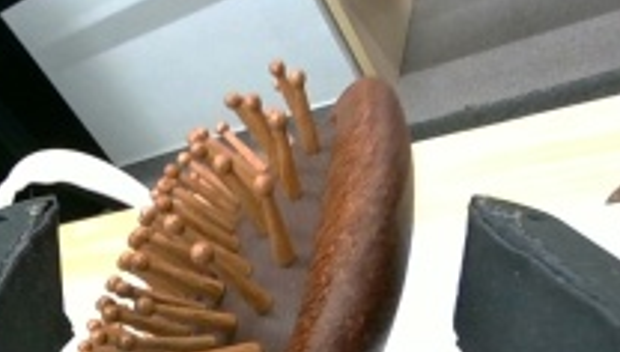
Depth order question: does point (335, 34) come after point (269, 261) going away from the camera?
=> yes
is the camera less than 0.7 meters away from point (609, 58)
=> no
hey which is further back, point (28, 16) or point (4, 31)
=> point (28, 16)
